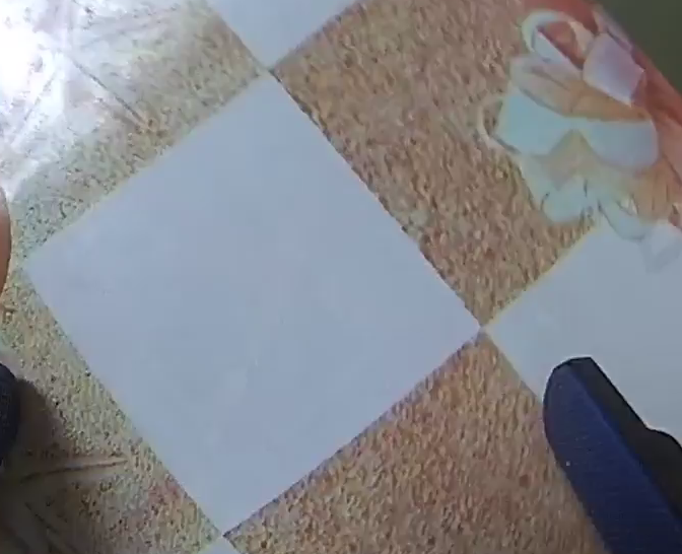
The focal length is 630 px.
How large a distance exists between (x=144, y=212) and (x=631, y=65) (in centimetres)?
10.0

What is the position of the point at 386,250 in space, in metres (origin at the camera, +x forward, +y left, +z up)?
(0.104, -0.008, 0.004)

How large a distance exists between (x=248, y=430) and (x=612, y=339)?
6.7 cm

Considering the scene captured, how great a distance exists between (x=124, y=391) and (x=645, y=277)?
97 millimetres

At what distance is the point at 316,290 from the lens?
10.3cm

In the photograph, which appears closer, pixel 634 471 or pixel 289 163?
pixel 634 471

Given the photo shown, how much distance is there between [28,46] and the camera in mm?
100

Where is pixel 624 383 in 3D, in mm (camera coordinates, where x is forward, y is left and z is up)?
(108, -53, -21)

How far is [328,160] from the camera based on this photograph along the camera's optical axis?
0.10 m

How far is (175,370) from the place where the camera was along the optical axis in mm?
101

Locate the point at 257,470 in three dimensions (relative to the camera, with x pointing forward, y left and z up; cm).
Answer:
(10.1, 1.3, -3.3)

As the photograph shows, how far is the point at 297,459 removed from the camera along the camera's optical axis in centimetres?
10.2

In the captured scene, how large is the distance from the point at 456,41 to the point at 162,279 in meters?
0.07

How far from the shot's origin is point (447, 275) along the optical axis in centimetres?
10.5

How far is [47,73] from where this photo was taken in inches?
3.92

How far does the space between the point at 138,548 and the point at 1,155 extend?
7.4 cm

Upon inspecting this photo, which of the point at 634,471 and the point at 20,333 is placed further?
the point at 20,333

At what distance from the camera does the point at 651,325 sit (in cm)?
10.9

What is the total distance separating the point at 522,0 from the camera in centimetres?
11.1

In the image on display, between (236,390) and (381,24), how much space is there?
0.225 ft

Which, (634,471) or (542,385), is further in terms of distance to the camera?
(542,385)
